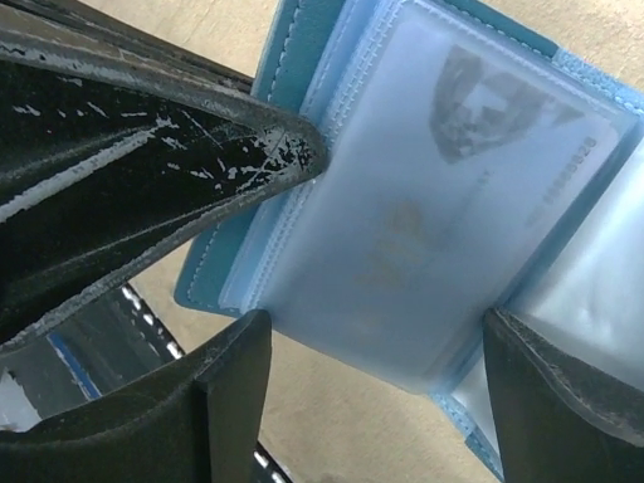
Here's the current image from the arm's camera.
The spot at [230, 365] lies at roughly 10.5cm from the camera.
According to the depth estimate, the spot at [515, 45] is 10.5cm from the camera.
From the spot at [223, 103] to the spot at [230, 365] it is 4.9cm.
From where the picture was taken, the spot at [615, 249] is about 11.5cm away.
